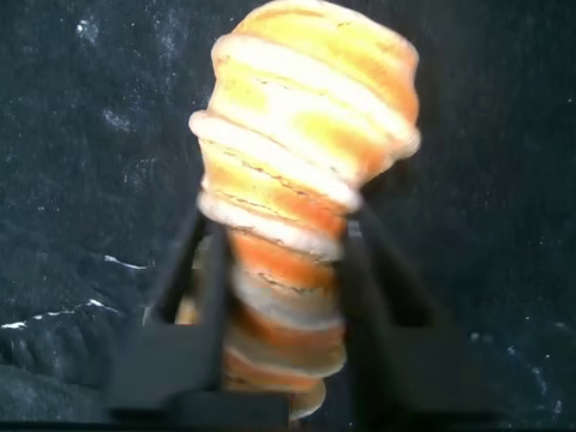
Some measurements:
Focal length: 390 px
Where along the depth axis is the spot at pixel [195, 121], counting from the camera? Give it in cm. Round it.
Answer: Approximately 10 cm.
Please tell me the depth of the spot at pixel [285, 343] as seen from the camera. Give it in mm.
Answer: Approximately 103 mm.
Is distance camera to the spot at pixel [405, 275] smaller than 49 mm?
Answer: No.
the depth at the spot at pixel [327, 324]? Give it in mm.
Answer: Approximately 105 mm.
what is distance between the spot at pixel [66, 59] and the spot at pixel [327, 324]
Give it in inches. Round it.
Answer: Approximately 5 in.
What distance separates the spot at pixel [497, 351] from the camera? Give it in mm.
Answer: Approximately 151 mm.
